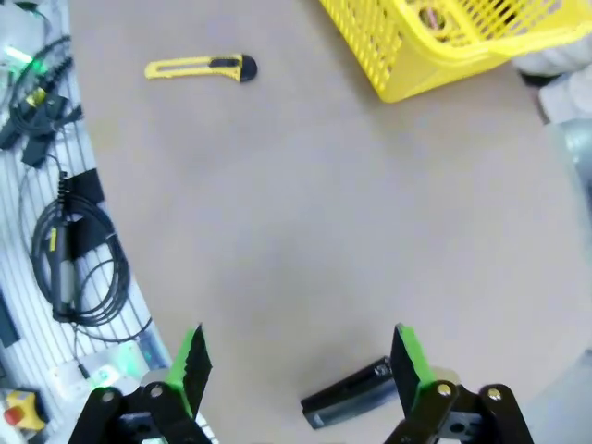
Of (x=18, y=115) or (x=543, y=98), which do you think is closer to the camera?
(x=543, y=98)

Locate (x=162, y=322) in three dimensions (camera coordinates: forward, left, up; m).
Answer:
(0.370, 0.162, -0.111)

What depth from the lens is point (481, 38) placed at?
1.177ft

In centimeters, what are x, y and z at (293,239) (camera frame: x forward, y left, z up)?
(37.3, 0.3, -1.0)

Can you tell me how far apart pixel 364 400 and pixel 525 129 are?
1.341 feet

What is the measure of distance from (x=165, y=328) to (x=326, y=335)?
19.2cm

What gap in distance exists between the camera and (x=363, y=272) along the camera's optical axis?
1.226 ft

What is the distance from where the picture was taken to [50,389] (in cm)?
50.1

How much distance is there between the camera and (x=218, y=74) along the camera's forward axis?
0.372 meters

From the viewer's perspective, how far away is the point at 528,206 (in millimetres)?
376

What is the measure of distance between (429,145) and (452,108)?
64 mm

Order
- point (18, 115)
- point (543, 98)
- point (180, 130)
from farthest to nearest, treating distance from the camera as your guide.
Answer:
point (18, 115) → point (543, 98) → point (180, 130)

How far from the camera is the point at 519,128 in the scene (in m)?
0.375

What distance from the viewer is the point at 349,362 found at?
37.2 cm

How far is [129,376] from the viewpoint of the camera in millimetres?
487

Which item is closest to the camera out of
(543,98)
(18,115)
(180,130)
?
(180,130)

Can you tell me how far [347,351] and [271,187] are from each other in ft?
0.686

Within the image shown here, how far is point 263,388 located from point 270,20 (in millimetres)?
460

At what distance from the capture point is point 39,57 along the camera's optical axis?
1.618 feet

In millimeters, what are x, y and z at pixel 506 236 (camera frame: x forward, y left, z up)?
(376, -272, -8)

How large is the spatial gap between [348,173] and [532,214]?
0.265 meters

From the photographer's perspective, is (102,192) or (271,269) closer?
(271,269)

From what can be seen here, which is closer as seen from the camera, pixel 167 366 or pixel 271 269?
pixel 271 269
